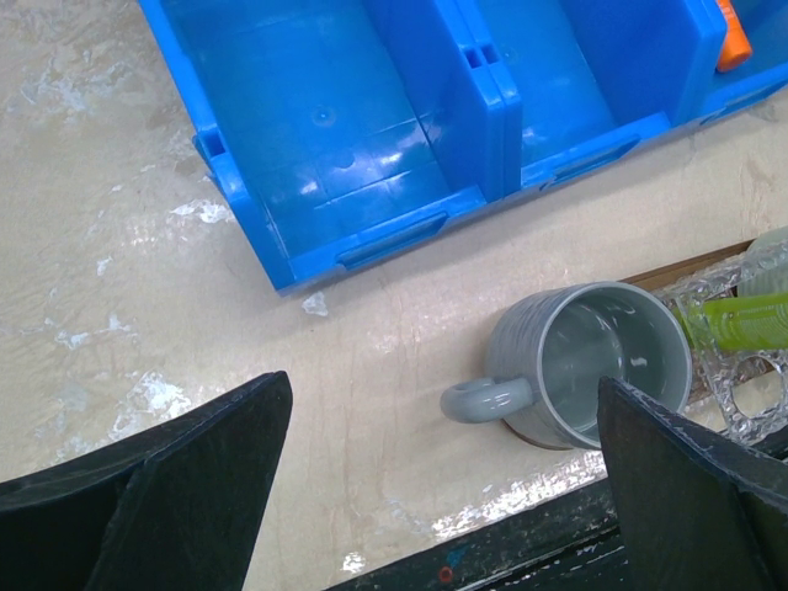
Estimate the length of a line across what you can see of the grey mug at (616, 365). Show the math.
Physical size ≈ 12.3 cm
Edge pixels: (485, 365), (691, 365)
Size in the image = 691 - 485 = 206 px
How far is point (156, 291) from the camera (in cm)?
34.1
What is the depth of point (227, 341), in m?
0.346
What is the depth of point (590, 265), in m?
0.411
